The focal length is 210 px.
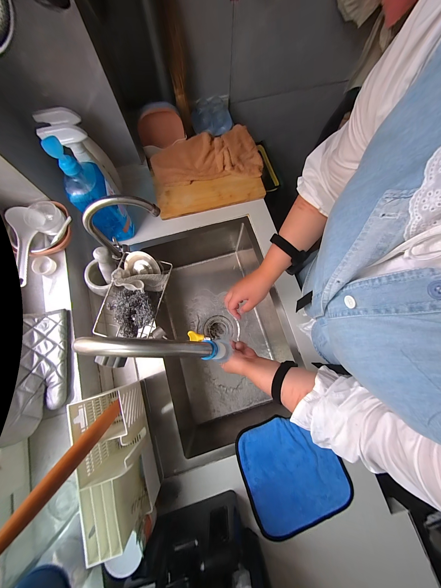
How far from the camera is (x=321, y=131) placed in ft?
3.41

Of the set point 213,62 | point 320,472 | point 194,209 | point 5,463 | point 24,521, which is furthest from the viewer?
point 213,62

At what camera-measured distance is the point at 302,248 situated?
45.4 centimetres

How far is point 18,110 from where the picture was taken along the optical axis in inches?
18.67

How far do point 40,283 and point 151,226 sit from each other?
0.34 m

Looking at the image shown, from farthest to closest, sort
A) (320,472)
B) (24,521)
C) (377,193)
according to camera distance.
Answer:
(320,472), (24,521), (377,193)

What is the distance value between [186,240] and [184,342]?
0.50 metres

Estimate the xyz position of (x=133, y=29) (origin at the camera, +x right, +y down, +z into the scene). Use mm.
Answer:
(-227, -691, 539)

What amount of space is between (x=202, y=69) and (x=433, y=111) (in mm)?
999

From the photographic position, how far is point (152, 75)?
663mm

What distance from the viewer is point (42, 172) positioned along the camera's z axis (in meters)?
0.49

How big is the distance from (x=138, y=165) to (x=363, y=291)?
0.79 metres

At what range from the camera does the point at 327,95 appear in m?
0.90

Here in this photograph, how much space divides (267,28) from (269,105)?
0.25m

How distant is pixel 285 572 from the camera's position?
1.540 feet

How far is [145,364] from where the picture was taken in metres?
0.58

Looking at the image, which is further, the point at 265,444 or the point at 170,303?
the point at 170,303

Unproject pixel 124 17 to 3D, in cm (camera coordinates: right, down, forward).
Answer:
(-23.3, -67.6, 50.4)

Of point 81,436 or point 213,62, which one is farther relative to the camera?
point 213,62

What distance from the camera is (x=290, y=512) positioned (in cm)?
49.1

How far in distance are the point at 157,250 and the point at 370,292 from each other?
0.63m

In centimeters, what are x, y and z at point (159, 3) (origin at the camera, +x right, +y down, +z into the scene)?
(-15.8, -75.5, 53.7)

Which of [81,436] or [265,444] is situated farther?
[265,444]
